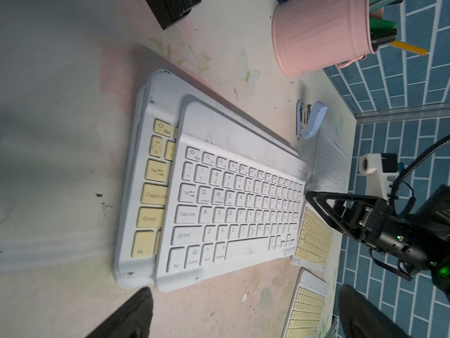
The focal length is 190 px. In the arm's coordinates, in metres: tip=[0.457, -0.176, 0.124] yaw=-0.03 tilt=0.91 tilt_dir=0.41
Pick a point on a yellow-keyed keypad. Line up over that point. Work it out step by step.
Yellow-keyed keypad: at (143, 240)
Where the gripper would land: (167, 240)
Error right in the picture ≈ -0.016 m
Error up in the picture ≈ 0.005 m
Picture right, in the arm's axes = (cos(yaw), sin(yaw)) = (cos(-0.03), sin(-0.03)) = (1.000, -0.030)
Picture up, in the arm's axes = (-sin(yaw), cos(yaw)) = (0.030, 1.000)
Move = error right × picture right + error up × picture up = -0.016 × (1.000, -0.030) + 0.005 × (0.030, 1.000) = (-0.016, 0.005) m
New position = tip + move = (0.457, -0.176) + (-0.016, 0.005) = (0.441, -0.171) m
Distance to move = √((-0.016)² + 0.005²) = 0.017 m
Lined up before moving (within 0.02 m)? 0.017 < 0.02, so yes
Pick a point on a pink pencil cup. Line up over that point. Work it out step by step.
Pink pencil cup: at (319, 29)
Where the gripper would land: (167, 240)
Error right in the picture ≈ 0.176 m
Error up in the picture ≈ 0.198 m
Picture right, in the arm's axes = (cos(yaw), sin(yaw)) = (cos(-0.03), sin(-0.03)) = (1.000, -0.030)
Picture up, in the arm's axes = (-sin(yaw), cos(yaw)) = (0.030, 1.000)
Move = error right × picture right + error up × picture up = 0.176 × (1.000, -0.030) + 0.198 × (0.030, 1.000) = (0.182, 0.193) m
New position = tip + move = (0.457, -0.176) + (0.182, 0.193) = (0.639, 0.017) m
Distance to move = √(0.182² + 0.193²) = 0.265 m
Lined up before moving (within 0.02 m)? 0.265 ≥ 0.02, so no
